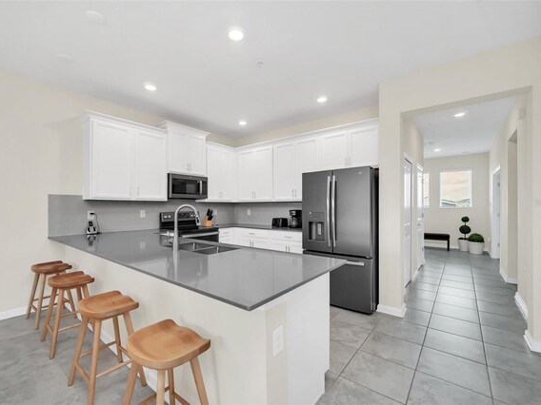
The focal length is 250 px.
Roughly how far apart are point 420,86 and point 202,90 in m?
2.62

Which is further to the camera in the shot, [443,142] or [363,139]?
[443,142]

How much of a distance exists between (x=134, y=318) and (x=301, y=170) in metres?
3.16

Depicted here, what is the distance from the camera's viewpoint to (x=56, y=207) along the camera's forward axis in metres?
3.16

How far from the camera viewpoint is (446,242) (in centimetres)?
778

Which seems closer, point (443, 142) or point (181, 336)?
point (181, 336)

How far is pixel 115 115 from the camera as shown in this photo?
145 inches

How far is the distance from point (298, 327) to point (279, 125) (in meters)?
3.94

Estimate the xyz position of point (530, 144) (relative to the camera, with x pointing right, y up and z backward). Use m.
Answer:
(2.43, 0.55, -2.46)

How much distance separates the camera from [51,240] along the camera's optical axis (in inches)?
122

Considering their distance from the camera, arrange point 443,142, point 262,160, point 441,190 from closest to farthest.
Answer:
point 262,160 → point 443,142 → point 441,190

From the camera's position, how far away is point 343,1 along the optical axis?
192cm

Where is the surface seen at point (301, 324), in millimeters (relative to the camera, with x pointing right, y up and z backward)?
(185, -747, -1556)

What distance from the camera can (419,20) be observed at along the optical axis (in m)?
2.13

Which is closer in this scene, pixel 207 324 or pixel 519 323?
pixel 207 324

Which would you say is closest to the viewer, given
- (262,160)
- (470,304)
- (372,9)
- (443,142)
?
(372,9)

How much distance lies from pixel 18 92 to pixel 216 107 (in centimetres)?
235

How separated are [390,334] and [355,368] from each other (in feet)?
2.59

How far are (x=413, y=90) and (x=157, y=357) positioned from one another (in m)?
3.44

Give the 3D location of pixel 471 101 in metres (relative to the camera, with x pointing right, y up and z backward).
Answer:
(2.06, 1.04, -2.67)

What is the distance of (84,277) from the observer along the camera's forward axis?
8.08 feet

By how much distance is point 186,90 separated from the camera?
330 cm

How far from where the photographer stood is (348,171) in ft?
10.6
